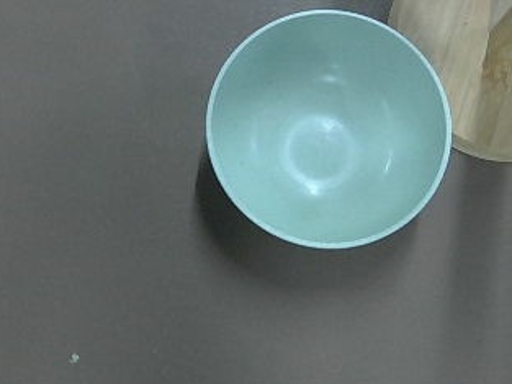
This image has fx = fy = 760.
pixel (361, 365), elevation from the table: 0.0 cm
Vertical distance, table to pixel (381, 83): 3.0 cm
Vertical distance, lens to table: 45.6 cm
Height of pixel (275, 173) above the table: 1.6 cm
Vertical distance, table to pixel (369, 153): 1.5 cm
